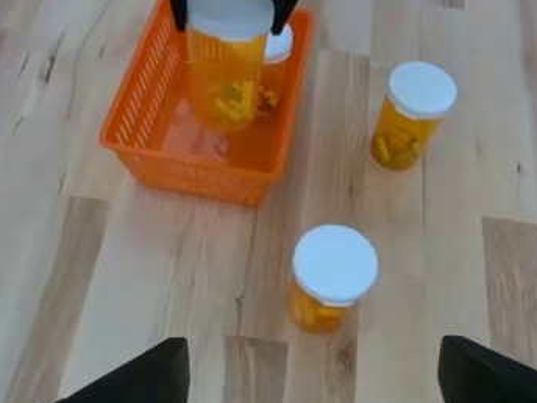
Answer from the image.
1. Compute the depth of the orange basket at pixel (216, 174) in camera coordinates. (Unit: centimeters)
30.7 cm
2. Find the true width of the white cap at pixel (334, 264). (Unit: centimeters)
4.4 cm
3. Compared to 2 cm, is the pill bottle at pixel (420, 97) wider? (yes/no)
yes
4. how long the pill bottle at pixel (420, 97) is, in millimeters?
75 mm
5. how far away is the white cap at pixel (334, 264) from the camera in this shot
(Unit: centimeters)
27.0 cm
